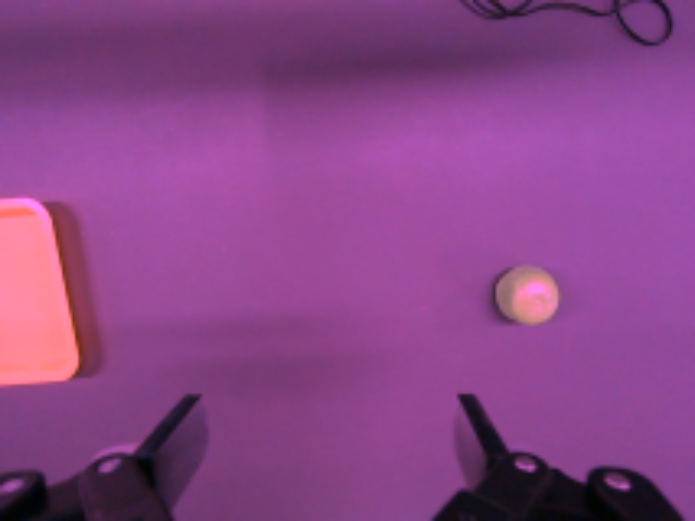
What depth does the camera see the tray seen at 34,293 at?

608 mm.

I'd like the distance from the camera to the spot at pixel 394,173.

562 mm.

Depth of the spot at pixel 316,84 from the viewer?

550 mm.

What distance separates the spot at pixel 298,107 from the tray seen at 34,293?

469 mm.

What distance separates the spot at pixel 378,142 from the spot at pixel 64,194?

445 mm.

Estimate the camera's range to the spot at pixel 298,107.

555 mm.

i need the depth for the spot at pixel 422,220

570 mm.

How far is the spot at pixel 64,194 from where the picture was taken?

587 mm.

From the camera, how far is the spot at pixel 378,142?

557 mm.

